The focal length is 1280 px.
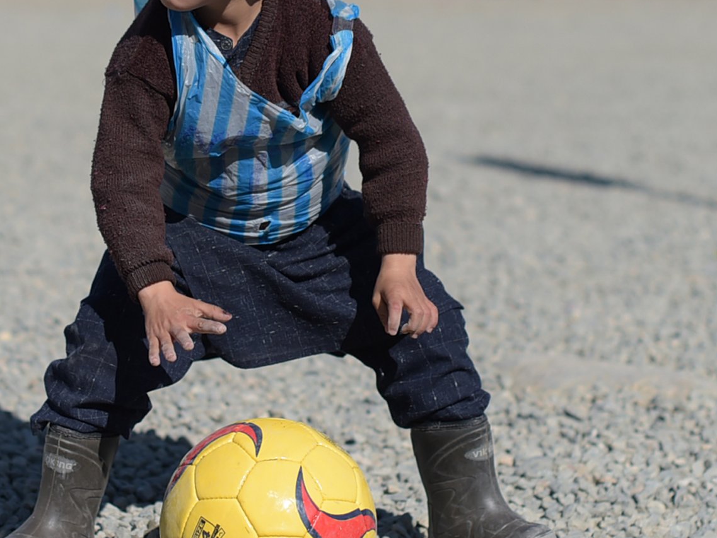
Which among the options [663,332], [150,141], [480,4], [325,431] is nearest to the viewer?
[150,141]

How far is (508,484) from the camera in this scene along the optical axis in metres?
3.79

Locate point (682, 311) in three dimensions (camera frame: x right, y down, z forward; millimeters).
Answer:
(1330, 171, 5562)

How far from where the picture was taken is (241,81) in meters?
2.78

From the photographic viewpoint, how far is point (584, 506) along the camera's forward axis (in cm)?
367

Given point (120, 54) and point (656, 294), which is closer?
point (120, 54)

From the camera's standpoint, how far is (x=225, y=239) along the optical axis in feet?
9.86

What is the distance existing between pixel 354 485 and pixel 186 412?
131 centimetres

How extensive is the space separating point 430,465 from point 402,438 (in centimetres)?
88

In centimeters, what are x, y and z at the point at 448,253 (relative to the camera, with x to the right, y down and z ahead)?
(43, -8, 635)

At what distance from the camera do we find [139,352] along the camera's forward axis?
3.01 m

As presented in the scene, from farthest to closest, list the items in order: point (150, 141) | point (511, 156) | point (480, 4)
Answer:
point (480, 4) > point (511, 156) > point (150, 141)

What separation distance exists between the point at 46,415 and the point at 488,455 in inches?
42.7

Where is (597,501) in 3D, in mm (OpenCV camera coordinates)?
(650, 637, 3699)

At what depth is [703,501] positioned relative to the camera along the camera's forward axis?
3.72 metres

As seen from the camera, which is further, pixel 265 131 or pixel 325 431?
pixel 325 431

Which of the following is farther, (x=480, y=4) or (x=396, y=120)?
(x=480, y=4)

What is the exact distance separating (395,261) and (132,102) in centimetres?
69

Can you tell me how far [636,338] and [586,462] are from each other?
53.1 inches

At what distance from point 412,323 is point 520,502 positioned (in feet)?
3.18

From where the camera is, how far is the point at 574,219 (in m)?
7.27

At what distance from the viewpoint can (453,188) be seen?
793 cm

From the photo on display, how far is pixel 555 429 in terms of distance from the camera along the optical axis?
418cm
